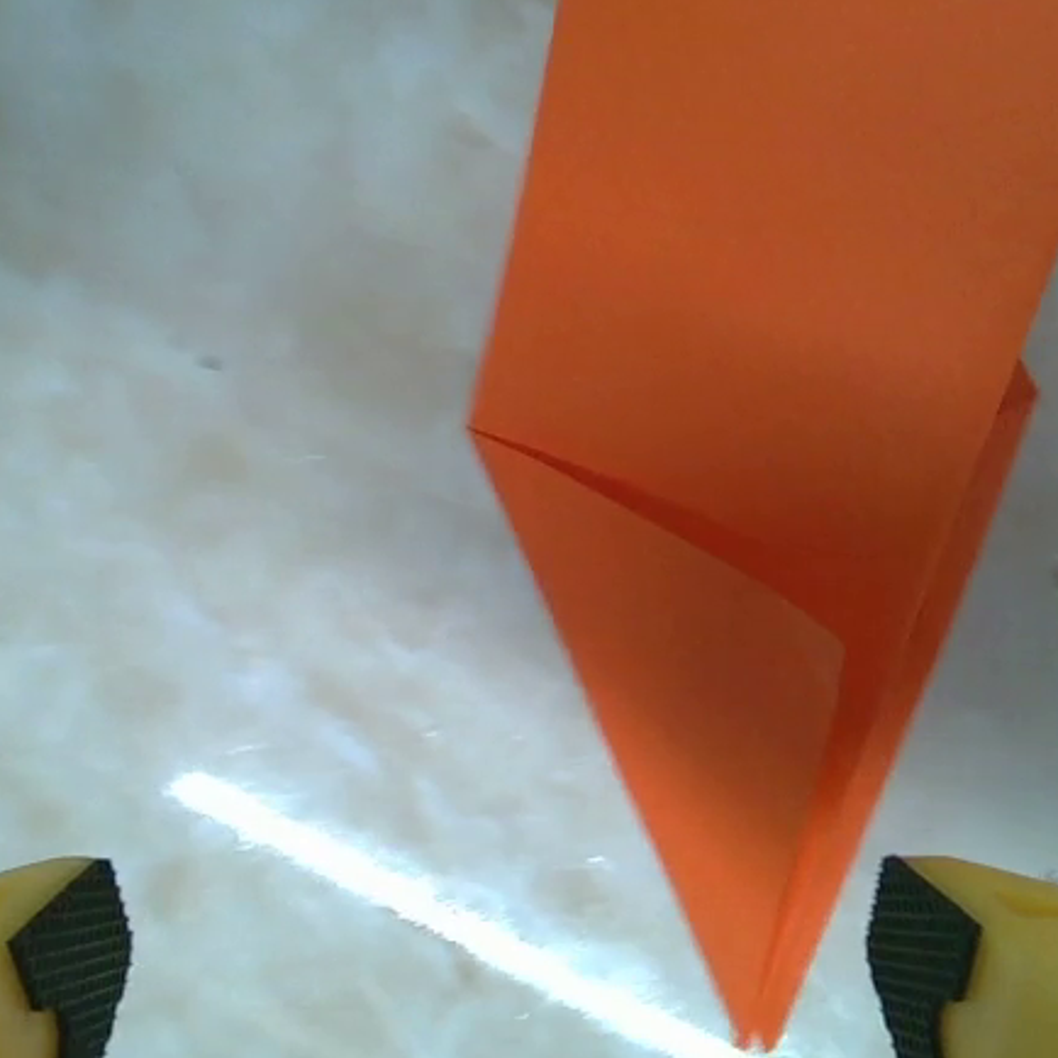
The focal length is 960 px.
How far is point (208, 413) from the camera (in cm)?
21.1
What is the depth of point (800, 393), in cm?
16.8
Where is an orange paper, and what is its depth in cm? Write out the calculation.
Location: (671, 337)
Endpoints: (490, 347), (992, 505)
Size in the image = √((992 − 490)² + (505 − 347)²) = 526 px
True size ≈ 10.1 cm
Distance from the camera = focal length × true size ÷ size in the image = 960 × 10.1 ÷ 526 = 18.4 cm
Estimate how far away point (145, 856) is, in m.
0.209
